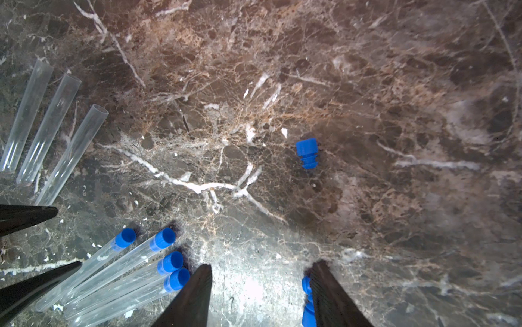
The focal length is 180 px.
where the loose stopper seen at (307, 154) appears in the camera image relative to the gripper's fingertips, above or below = above
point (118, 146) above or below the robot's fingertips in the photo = above
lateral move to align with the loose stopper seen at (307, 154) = 4 cm to the right
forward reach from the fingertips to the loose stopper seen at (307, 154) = 7 cm
